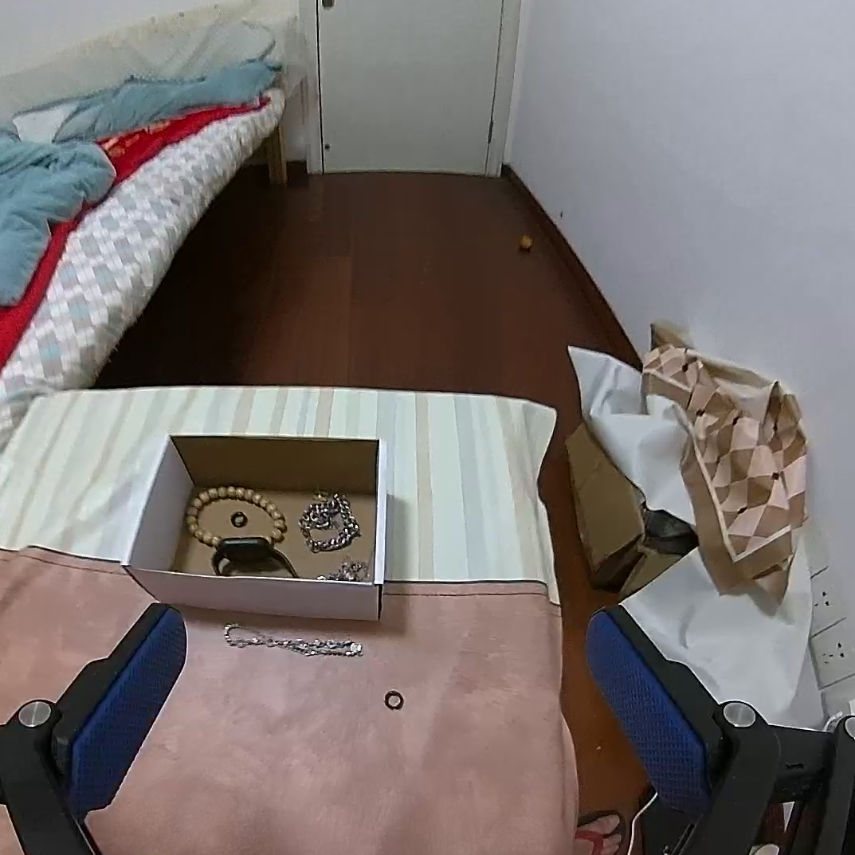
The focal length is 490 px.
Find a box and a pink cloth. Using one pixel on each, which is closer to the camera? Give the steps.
Box: at (262, 457), depth ~ 38.4 cm
Pink cloth: at (284, 817), depth ~ 26.1 cm
Compare the depths: 26.1 < 38.4
Closer: pink cloth
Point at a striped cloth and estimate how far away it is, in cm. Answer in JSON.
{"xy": [466, 511], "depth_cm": 41.1}
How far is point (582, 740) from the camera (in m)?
0.66
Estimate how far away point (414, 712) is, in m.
0.31
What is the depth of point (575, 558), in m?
0.87
